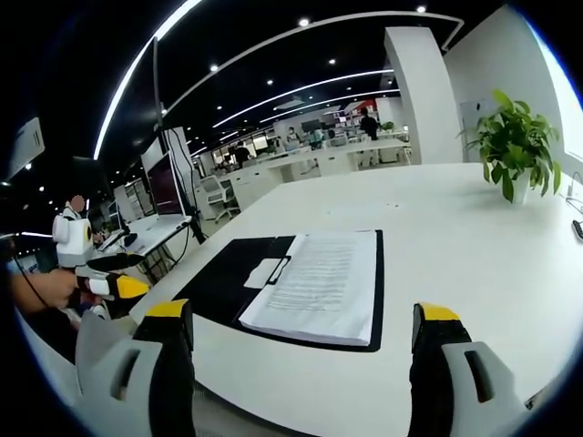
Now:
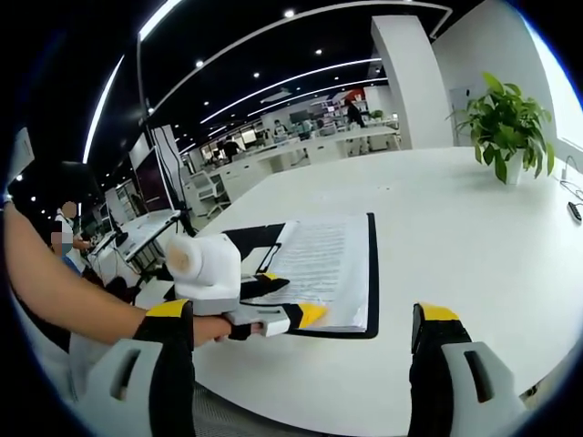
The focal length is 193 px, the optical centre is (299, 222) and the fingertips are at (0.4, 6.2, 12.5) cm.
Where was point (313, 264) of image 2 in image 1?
[321, 278]
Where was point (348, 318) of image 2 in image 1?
[353, 331]
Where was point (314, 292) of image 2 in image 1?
[321, 304]
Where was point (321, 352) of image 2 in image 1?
[324, 363]
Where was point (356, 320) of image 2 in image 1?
[361, 334]
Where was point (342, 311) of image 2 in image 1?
[348, 324]
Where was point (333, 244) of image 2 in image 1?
[341, 259]
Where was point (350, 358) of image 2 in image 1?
[352, 368]
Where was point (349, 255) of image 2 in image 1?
[356, 270]
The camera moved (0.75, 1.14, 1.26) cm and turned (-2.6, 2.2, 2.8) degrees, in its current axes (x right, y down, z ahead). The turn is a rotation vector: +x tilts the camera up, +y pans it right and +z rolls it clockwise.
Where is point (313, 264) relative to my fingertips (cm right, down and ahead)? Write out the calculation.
Match in image 1: (321, 278)
Lens distortion: small
With the camera's turn undone = (321, 278) rotated by (2.6, -2.2, -2.8) degrees = (316, 267)
Shift in x = 316 − 313 = 3 px, too small to triangulate
Depth by eye ≈ 33.7 cm
Right of the camera = (x − centre x) × depth / focal length = (313 − 299) × 33.7 / 193 = 2.4 cm
Down from the camera = (y − centre y) × depth / focal length = (264 − 222) × 33.7 / 193 = 7.3 cm
From the fingertips = (right, down, depth) − fingertips = (2.4, 7.3, 33.7) − (0.4, 6.2, 12.5) = (2.0, 1.1, 21.2) cm
Is that point where the fingertips would close? no
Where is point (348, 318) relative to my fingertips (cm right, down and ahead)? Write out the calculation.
Match in image 1: (353, 331)
Lens distortion: too large to triangulate
Depth by eye ≈ 21.7 cm
Right of the camera ≈ 6.2 cm
Down from the camera ≈ 12.2 cm
From the fingertips = (right, down, depth) − fingertips = (6.2, 12.2, 21.7) − (0.4, 6.2, 12.5) = (5.8, 6.0, 9.2) cm
Is that point where the fingertips would close? no
